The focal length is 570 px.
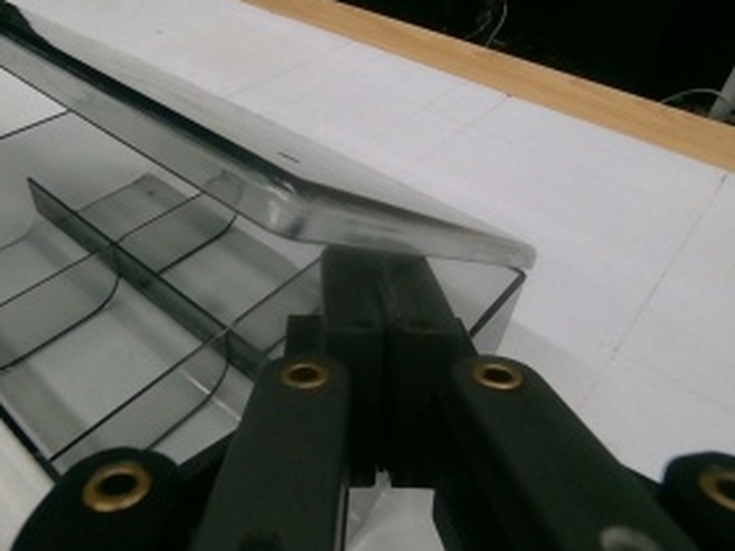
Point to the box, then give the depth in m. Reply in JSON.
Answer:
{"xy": [95, 310], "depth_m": 0.198}

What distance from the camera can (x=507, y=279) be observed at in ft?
0.538

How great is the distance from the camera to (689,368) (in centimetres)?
20.3

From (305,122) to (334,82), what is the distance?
0.171 feet

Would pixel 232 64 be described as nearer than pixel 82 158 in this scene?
No

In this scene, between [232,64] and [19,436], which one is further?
[232,64]

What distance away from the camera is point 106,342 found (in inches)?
7.49

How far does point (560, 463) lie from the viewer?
0.182 ft

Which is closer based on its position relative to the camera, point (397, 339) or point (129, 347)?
point (397, 339)

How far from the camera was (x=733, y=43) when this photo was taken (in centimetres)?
135.5

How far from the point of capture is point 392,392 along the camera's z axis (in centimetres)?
7.6

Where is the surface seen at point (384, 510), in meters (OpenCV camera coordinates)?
(0.004, 0.064, 0.157)

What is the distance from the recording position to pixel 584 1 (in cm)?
154.9

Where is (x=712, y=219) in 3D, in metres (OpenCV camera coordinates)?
(0.154, -0.025, 0.267)

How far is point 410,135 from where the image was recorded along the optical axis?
12.04 inches

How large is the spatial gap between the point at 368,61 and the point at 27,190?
0.231m

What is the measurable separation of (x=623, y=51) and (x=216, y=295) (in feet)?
5.157

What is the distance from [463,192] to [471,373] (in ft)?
0.684
